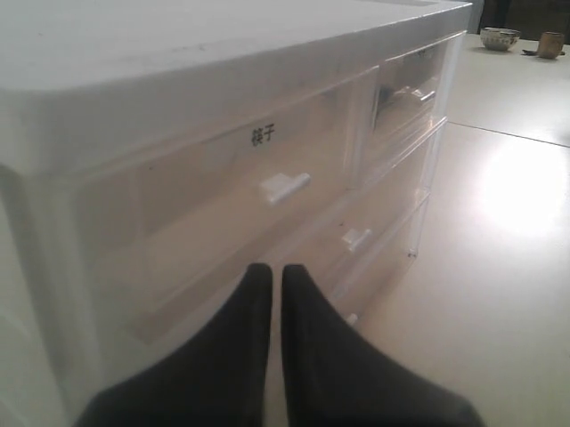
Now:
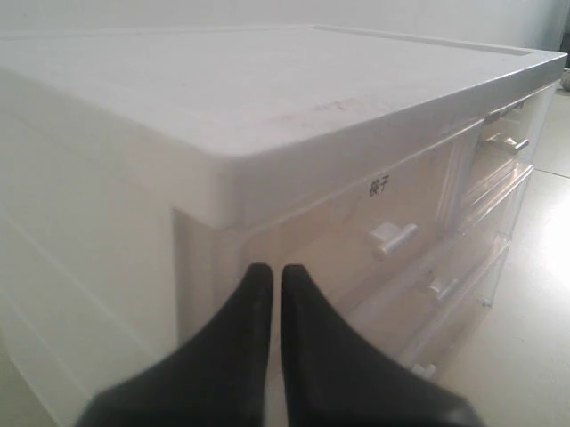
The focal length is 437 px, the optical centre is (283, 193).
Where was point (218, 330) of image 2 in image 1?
on the gripper
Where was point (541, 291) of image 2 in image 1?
[462, 237]
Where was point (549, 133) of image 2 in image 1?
[471, 90]
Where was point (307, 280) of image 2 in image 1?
on the gripper
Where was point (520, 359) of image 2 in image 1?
[442, 302]
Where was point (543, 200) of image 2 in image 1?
[465, 153]
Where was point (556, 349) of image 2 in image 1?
[475, 289]
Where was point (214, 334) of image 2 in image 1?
on the gripper
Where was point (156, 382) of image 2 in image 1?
on the gripper
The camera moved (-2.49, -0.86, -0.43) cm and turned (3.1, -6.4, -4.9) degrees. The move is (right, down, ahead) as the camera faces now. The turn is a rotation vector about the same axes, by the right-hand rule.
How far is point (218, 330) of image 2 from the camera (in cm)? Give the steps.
Same point in image 1: it moves with the camera, so can't triangulate
Depth by eye: about 8.0 cm
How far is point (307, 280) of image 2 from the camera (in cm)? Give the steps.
Same point in image 1: it moves with the camera, so can't triangulate
Depth by eye: about 10.0 cm
